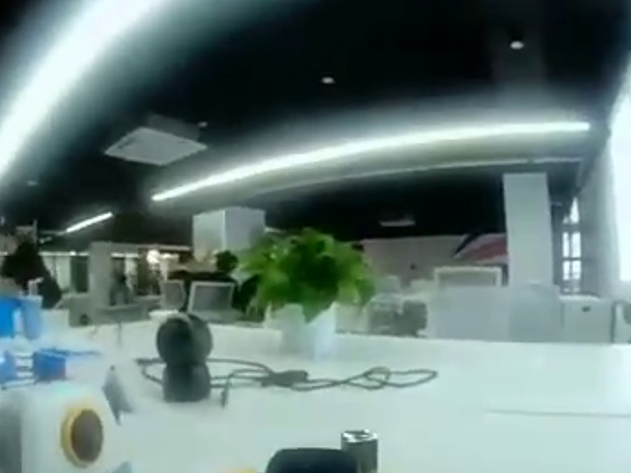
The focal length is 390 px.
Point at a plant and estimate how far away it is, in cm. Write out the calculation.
Pixel: (309, 270)
Edge pixels: (258, 286), (361, 255)
Apparent size = √((361 - 258)² + (286 - 255)²) = 108 px
Actual size ≈ 25.3 cm
Distance = focal length × actual size / apparent size = 390 × 25.3 / 108 = 91.4 cm
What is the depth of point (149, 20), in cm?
181.6
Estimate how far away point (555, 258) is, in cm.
474.3
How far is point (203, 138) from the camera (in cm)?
349.9
